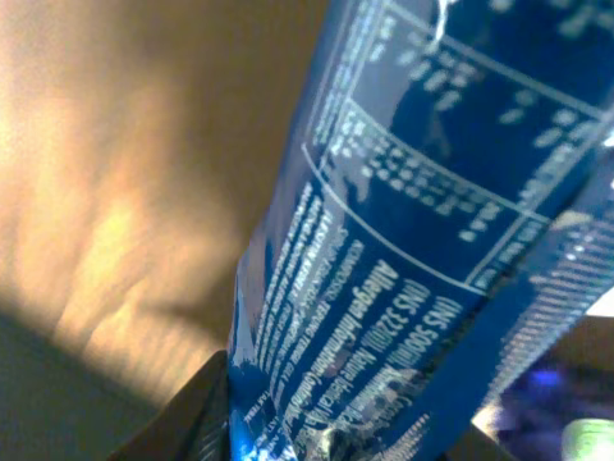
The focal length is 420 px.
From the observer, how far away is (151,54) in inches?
3.79

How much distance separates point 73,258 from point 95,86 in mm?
72

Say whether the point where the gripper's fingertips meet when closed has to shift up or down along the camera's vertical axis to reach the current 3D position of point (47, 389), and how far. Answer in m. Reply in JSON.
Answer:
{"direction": "down", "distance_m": 0.033}

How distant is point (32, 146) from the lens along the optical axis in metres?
0.127

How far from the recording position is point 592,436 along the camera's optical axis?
3.32 inches

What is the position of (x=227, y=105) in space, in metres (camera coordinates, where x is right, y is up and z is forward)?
(-0.019, 0.029, 0.097)

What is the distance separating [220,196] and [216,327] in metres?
0.053

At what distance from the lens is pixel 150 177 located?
0.117 metres

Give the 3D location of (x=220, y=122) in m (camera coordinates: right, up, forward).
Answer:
(-0.021, 0.026, 0.100)

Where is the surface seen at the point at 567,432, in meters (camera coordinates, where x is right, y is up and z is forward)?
(0.055, -0.043, 0.087)

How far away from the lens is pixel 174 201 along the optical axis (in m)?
0.119

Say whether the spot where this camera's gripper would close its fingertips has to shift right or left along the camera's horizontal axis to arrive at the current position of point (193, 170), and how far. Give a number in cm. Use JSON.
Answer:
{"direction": "left", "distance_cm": 3.0}

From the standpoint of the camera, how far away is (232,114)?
0.098 metres

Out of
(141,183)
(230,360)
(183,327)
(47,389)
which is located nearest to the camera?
(230,360)

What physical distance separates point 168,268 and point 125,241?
0.016 meters

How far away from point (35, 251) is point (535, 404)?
171 millimetres

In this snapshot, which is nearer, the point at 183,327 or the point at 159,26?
the point at 159,26

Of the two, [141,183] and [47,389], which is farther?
[47,389]

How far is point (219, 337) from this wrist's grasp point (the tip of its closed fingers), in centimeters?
6.0

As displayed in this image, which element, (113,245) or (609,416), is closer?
(609,416)

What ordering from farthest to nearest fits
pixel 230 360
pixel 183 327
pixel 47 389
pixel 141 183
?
pixel 47 389
pixel 183 327
pixel 141 183
pixel 230 360

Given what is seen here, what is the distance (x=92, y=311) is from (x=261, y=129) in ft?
0.384

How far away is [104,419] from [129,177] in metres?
0.115

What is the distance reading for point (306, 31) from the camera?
0.082 metres

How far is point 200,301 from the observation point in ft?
0.455

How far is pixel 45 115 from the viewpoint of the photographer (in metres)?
0.118

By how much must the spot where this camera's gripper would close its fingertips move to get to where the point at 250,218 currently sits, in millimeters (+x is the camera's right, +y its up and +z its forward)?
(-15, 38, 18)
